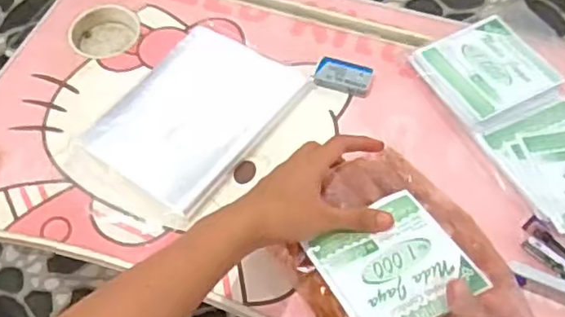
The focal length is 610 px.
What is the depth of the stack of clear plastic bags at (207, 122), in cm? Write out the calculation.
Edges: (125, 185), (258, 53)
Physical size ≈ 17.8 cm
Apparent size = sqrt((258 - 125)^2 + (185 - 53)^2) = 187 px
Distance from the camera = focal length * physical size / apparent size = 610 * 17.8 / 187 = 58.1 cm
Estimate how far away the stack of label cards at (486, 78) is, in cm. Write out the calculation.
Edges: (410, 56), (563, 81)
Physical size ≈ 14.1 cm
Apparent size = sqrt((563 - 410)^2 + (81 - 56)^2) = 155 px
Distance from the camera = focal length * physical size / apparent size = 610 * 14.1 / 155 = 55.5 cm
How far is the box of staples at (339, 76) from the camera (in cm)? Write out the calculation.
Edges: (315, 69), (371, 84)
Physical size ≈ 5.5 cm
Apparent size = sqrt((371 - 315)^2 + (84 - 69)^2) = 58 px
Distance from the camera = focal length * physical size / apparent size = 610 * 5.5 / 58 = 57.8 cm
